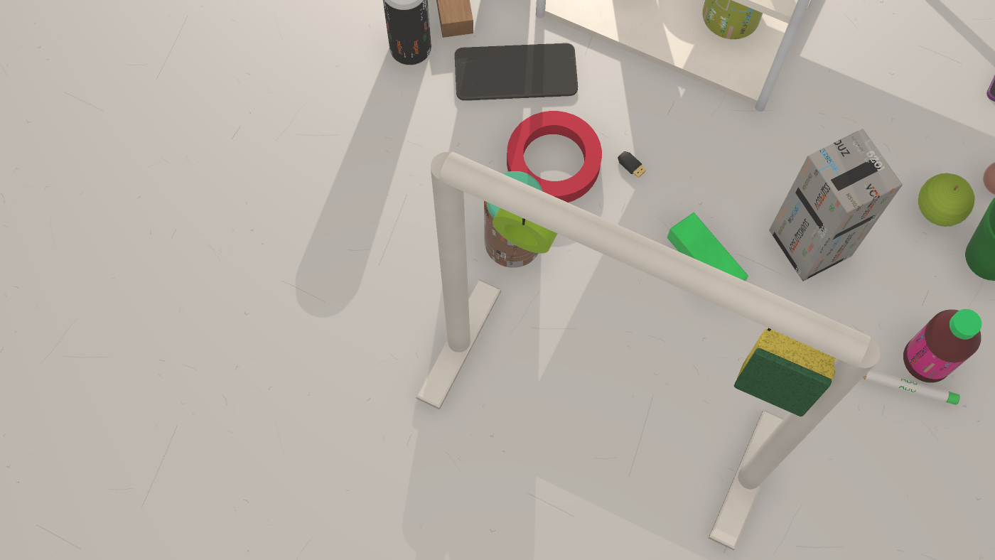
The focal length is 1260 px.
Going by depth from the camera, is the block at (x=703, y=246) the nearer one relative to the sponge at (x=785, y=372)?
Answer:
no
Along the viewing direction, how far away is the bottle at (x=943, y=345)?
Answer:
4.5 feet
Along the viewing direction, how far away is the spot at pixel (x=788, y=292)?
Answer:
4.9 feet
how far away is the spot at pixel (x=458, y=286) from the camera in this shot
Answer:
4.1 feet
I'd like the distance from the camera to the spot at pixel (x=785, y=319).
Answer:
3.2 feet
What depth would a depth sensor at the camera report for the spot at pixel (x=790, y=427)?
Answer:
3.8 feet
